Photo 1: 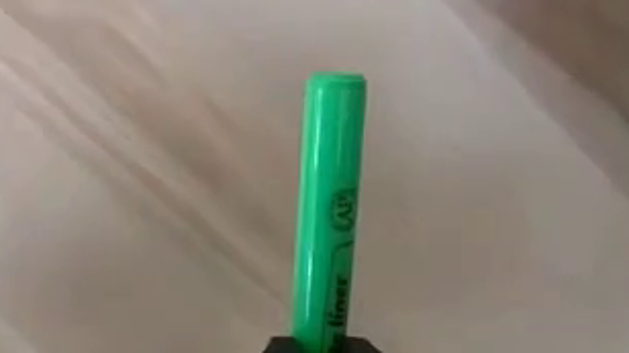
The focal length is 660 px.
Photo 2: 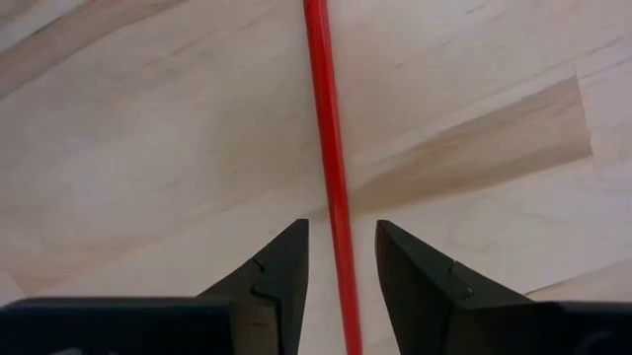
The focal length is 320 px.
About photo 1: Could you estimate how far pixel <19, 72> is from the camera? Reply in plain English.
Estimated at 0.159 m.
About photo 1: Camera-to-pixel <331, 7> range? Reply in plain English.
I'd estimate 0.156 m.
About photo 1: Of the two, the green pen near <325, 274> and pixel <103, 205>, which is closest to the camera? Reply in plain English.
The green pen near <325, 274> is the nearer one.
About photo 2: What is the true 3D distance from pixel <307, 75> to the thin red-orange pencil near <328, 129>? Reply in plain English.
Somewhere around 0.020 m.
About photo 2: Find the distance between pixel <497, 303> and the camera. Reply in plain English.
It's about 0.057 m away.
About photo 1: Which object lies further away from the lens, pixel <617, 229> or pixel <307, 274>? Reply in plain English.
Pixel <617, 229> is the farther one.
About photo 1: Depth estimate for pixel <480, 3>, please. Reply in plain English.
Looks like 0.156 m.
